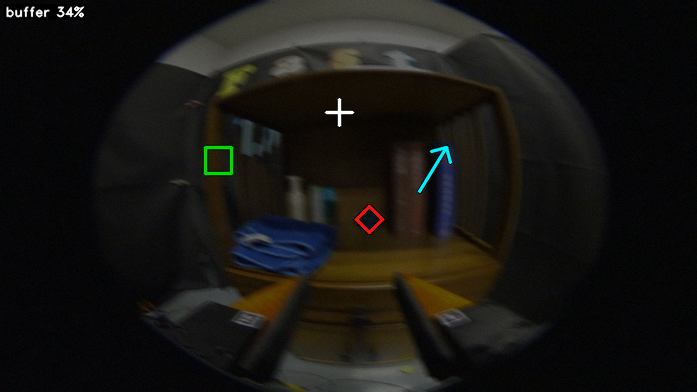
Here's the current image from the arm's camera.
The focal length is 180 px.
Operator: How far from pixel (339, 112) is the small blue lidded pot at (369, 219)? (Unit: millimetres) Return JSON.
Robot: {"answer_mm": 332}
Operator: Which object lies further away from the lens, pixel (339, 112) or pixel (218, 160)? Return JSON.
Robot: {"answer": "pixel (339, 112)"}
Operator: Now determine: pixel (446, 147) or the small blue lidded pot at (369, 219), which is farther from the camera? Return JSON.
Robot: {"answer": "small blue lidded pot at (369, 219)"}
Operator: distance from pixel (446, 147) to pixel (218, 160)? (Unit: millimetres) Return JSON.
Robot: {"answer_mm": 491}
